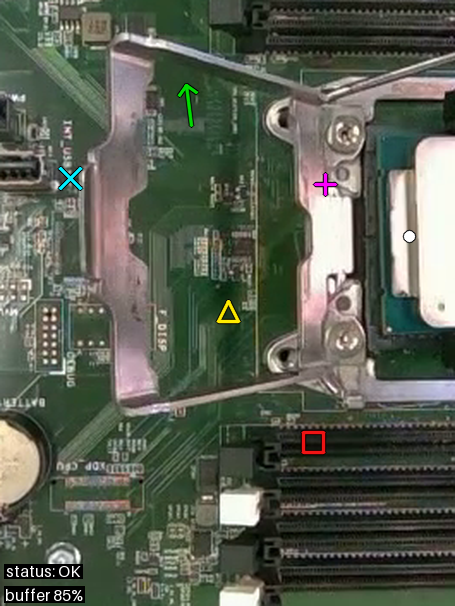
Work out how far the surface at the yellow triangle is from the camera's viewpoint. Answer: ~159 millimetres
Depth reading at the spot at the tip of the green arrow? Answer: ~157 millimetres
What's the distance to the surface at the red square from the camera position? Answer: ~159 millimetres
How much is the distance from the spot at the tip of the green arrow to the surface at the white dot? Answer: ~62 millimetres
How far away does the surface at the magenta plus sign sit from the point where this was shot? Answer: ~154 millimetres
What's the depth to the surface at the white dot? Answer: ~154 millimetres
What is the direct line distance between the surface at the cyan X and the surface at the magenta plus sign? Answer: ~59 millimetres
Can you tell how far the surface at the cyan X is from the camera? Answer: ~156 millimetres
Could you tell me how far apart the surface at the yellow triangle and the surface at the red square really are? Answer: ~36 millimetres
